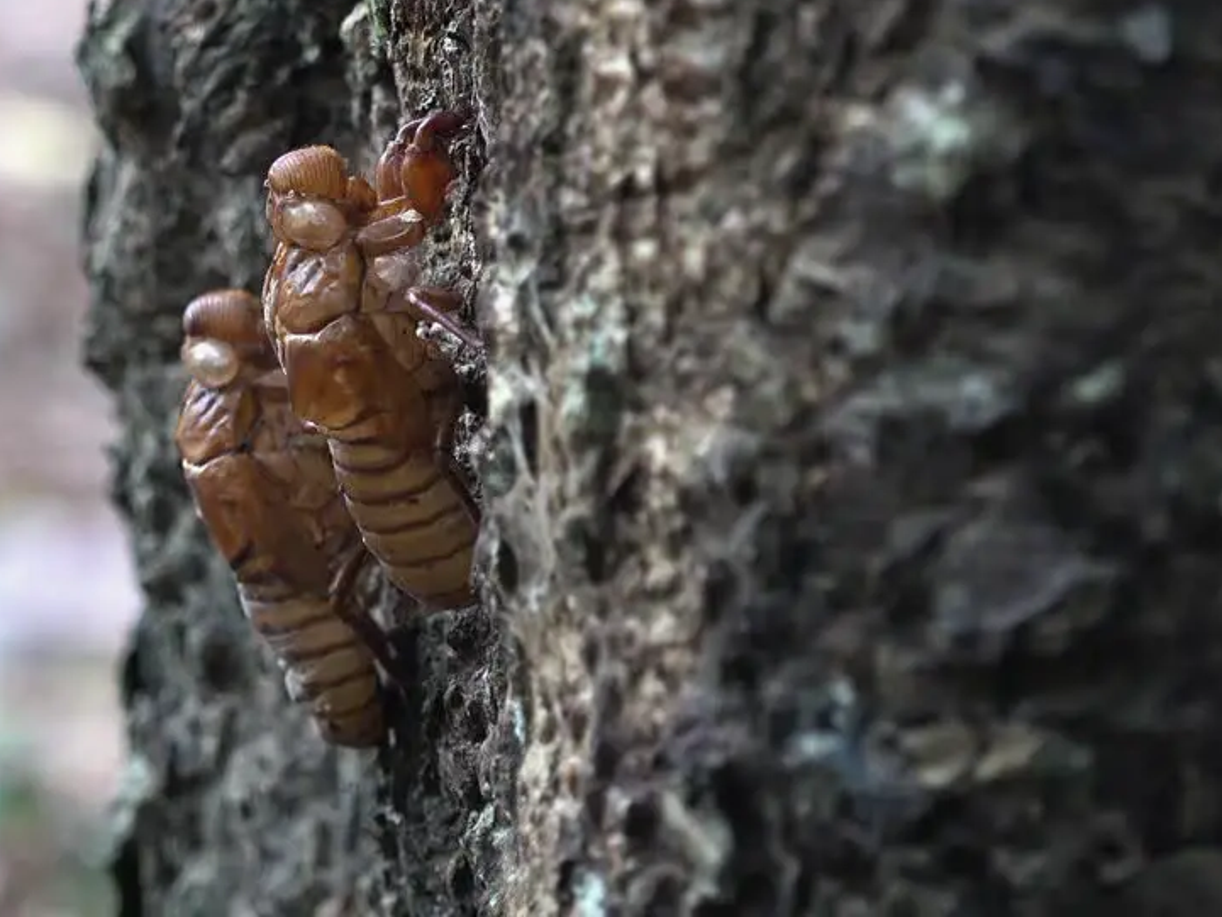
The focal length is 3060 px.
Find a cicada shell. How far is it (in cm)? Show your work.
Location: (375, 353)
Opposite edges: (336, 153), (427, 605)
Size in the image = sqrt((427 - 336)**2 + (605 - 153)**2) = 461 px
Physical size ~ 2.8 cm
Distance from the camera = focal length * physical size / size in the image = 3060 * 2.8 / 461 = 18.6 cm
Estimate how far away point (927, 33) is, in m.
0.144
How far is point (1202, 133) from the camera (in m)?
0.143
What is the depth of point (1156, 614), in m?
0.144
